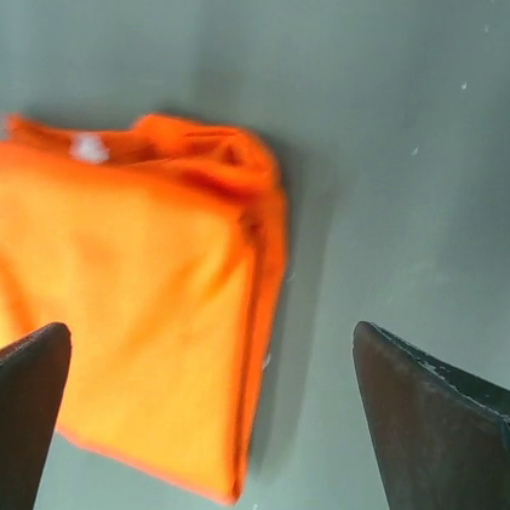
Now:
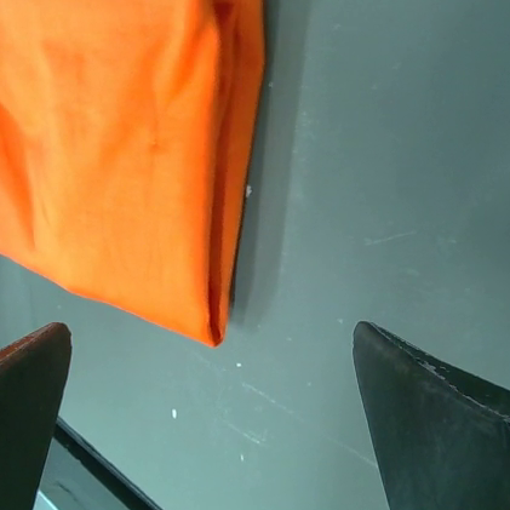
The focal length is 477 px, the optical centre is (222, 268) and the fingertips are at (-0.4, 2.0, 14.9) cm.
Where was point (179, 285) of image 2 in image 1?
[204, 451]
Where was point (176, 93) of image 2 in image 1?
[208, 302]
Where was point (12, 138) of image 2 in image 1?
[27, 302]
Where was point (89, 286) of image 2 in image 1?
[106, 444]
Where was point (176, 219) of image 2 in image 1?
[203, 399]
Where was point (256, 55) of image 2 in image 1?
[278, 263]
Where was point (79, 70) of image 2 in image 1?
[110, 266]
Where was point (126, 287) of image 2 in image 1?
[147, 449]
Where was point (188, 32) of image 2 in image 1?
[223, 258]
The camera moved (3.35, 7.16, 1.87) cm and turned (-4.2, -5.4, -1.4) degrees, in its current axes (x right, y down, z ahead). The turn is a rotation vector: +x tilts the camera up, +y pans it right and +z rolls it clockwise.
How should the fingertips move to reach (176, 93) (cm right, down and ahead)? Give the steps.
Same point in image 1: (208, 302)
Lens distortion: small
Corrected for the turn = (208, 302) rotated by (4.2, 5.4, 1.4) degrees = (253, 267)
Parallax in y = 267 - 93 = 174 px
Pixels from centre = 267 - 268 = -1 px
Depth = (focal length * move down - pixels from centre * move ahead) / parallax = (477 * 7.16 - (-1) * 1.87) / 174 = (3415.32 - (-1.87)) / 174 = 3417.19 / 174 = 19.6 cm
Right of the camera = (x - centre x) * depth / focal length = (176 - 222) * 19.6 / 477 = -1.9 cm
Down from the camera = (y - centre y) * depth / focal length = (93 - 268) * 19.6 / 477 = -7.2 cm
Offset = (right, down, depth) - fingertips = (-1.9, -7.2, 19.6) - (-0.4, 2.0, 14.9) = (-1.5, -9.2, 4.7) cm
Between the fingers? no
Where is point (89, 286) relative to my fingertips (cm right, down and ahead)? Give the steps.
Same point in image 1: (106, 444)
Lens distortion: small
Corrected for the turn = (106, 444) rotated by (4.2, 5.4, 1.4) degrees = (151, 400)
Parallax in y = 400 - 286 = 114 px
Pixels from centre = 400 - 268 = 132 px
Depth = (focal length * move down - pixels from centre * move ahead) / parallax = (477 * 7.16 - 132 * 1.87) / 114 = (3415.32 - 246.84) / 114 = 3168.48 / 114 = 27.8 cm
Right of the camera = (x - centre x) * depth / focal length = (89 - 222) * 27.8 / 477 = -7.8 cm
Down from the camera = (y - centre y) * depth / focal length = (286 - 268) * 27.8 / 477 = 1.0 cm
Offset = (right, down, depth) - fingertips = (-7.8, 1.0, 27.8) - (-0.4, 2.0, 14.9) = (-7.4, -1.0, 12.9) cm
Between the fingers? no
